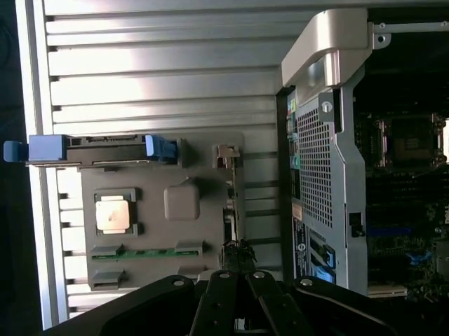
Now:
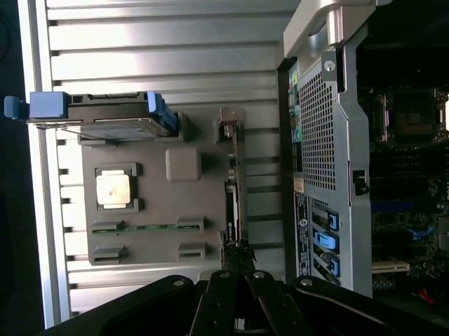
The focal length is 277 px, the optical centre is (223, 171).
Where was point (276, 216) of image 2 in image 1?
[275, 239]
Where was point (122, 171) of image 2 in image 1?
[121, 197]
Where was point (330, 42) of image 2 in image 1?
[327, 83]
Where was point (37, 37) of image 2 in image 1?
[37, 65]
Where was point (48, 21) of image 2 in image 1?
[48, 47]
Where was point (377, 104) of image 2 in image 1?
[375, 129]
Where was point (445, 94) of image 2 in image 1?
[442, 119]
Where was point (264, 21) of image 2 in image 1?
[262, 46]
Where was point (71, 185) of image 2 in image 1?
[70, 209]
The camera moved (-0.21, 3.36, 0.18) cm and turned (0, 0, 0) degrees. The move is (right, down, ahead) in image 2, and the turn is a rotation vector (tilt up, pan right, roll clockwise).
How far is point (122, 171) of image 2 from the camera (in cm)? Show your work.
Same point in image 1: (121, 197)
Lens distortion: small
Corrected for the turn = (121, 197) rotated by (0, 0, 0) degrees = (121, 197)
Parallax in y = 197 - 171 = 26 px
Pixels from centre = 197 - 171 = 26 px
Depth = (focal length · move down - pixels from centre · move ahead) / parallax = (277 · 3.36 - 26 · 0.18) / 26 = (930.72 - 4.68) / 26 = 926.04 / 26 = 35.6 cm
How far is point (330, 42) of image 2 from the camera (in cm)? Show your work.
Same point in image 1: (327, 83)
Lens distortion: small
Corrected for the turn = (327, 83) rotated by (0, 0, 0) degrees = (327, 83)
Parallax in y = 83 - 42 = 41 px
Pixels from centre = 83 - 171 = -88 px
Depth = (focal length · move down - pixels from centre · move ahead) / parallax = (277 · 3.36 - (-88) · 0.18) / 41 = (930.72 - (-15.84)) / 41 = 946.56 / 41 = 23.1 cm
